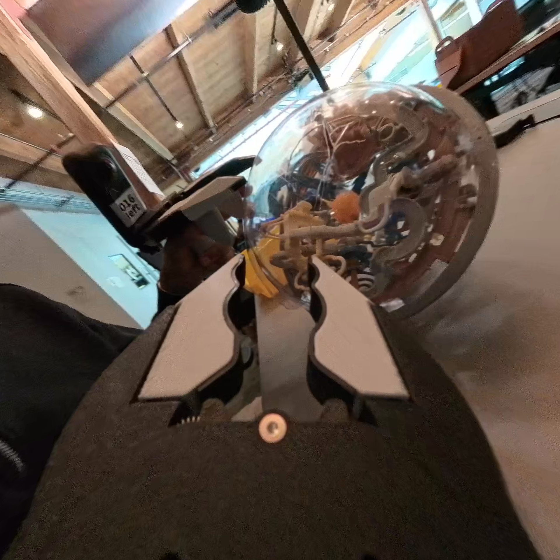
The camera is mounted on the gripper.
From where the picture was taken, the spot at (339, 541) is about 3.8 centimetres away.
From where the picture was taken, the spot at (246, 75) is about 499.1 centimetres away.
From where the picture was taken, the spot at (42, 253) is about 340.8 centimetres away.
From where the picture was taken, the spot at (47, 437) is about 19.9 centimetres away.
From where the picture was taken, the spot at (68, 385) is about 24.1 centimetres away.
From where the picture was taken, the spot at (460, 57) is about 160.0 centimetres away.
